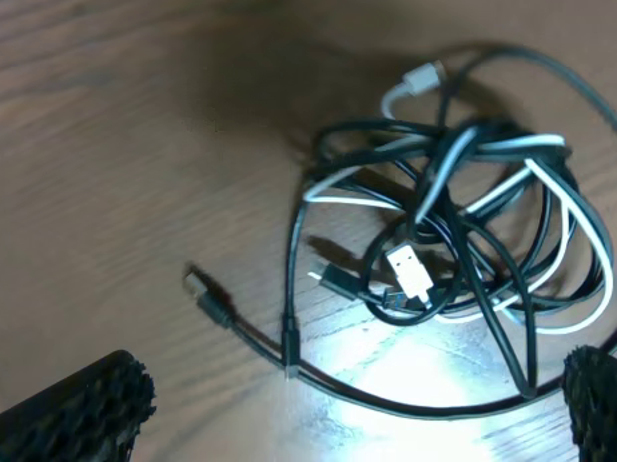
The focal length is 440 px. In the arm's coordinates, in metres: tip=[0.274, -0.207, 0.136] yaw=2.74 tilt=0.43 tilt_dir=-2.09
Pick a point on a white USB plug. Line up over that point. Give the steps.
White USB plug: pixel (410, 270)
Spot straight below the gripper: (341, 282)
Gap right in the image ≈ 0.032 m
Gap up in the image ≈ 0.008 m
Image right, in the arm's axes = (cos(yaw), sin(yaw)) = (cos(2.74), sin(2.74)) = (-0.920, 0.391)
Image up, in the arm's axes = (-sin(yaw), cos(yaw)) = (-0.391, -0.920)
Move = gap right × image right + gap up × image up = 0.032 × (-0.920, 0.391) + 0.008 × (-0.391, -0.920) = (-0.033, 0.005) m
Goal = tip + move = (0.274, -0.207) + (-0.033, 0.005) = (0.241, -0.202) m
Distance to move = √((-0.033)² + 0.005²) = 0.033 m
Lined up already (within 0.02 m)? 0.033 ≥ 0.02, so no
